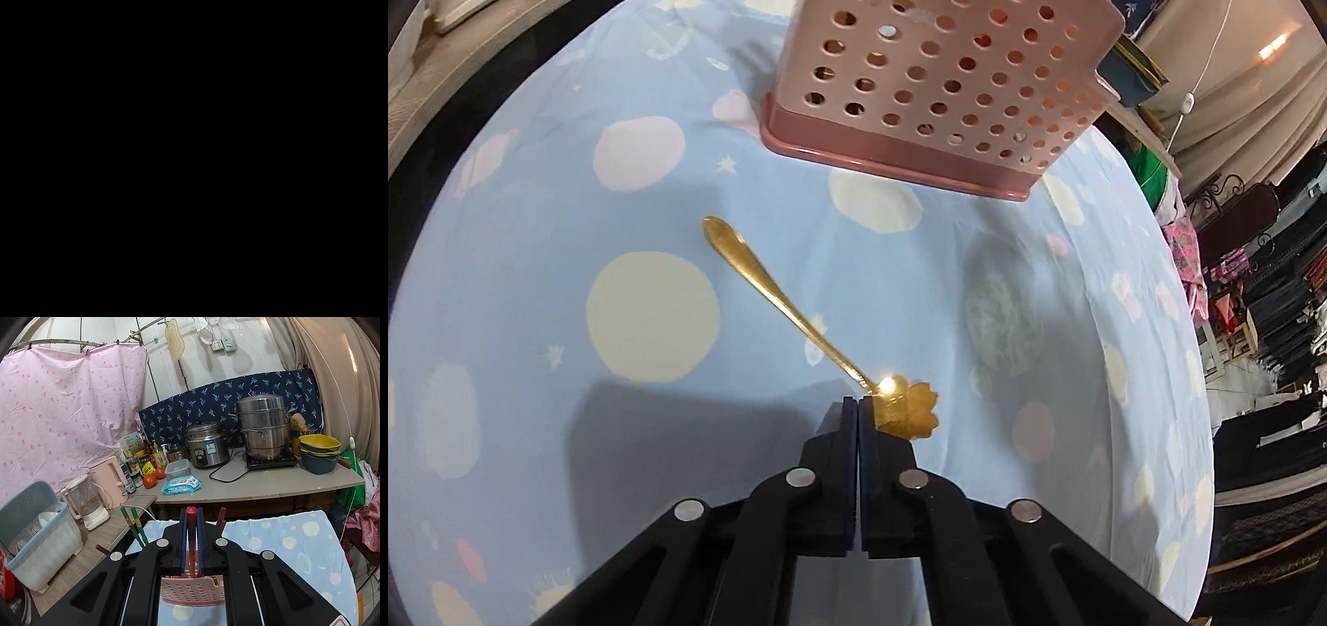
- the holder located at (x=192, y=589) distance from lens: 21 centimetres
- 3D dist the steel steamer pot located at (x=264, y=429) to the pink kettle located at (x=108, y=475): 78 centimetres
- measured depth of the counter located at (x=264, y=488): 57 centimetres
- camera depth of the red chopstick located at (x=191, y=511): 11 centimetres
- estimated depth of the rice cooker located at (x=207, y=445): 85 centimetres
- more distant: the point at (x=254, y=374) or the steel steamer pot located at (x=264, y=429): the point at (x=254, y=374)
